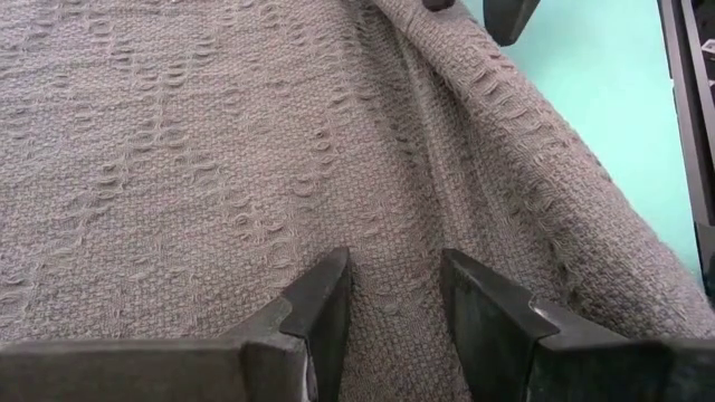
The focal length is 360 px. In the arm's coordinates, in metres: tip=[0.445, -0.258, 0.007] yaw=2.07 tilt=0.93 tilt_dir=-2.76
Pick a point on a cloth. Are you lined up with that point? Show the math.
Cloth: pixel (241, 134)
Going straight down, the gripper lands at: (393, 269)
Gap right in the picture ≈ -0.053 m
Gap up in the picture ≈ 0.048 m
Picture right, in the arm's axes = (cos(yaw), sin(yaw)) = (cos(2.07), sin(2.07)) = (-0.479, 0.878)
Picture up, in the arm's axes = (-sin(yaw), cos(yaw)) = (-0.878, -0.479)
Move = gap right × picture right + gap up × picture up = -0.053 × (-0.479, 0.878) + 0.048 × (-0.878, -0.479) = (-0.017, -0.070) m
Target = tip + move = (0.445, -0.258) + (-0.017, -0.070) = (0.428, -0.328) m
Length of the move = √((-0.017)² + (-0.070)²) = 0.072 m
Lined up (within 0.02 m)? 0.072 ≥ 0.02, so no
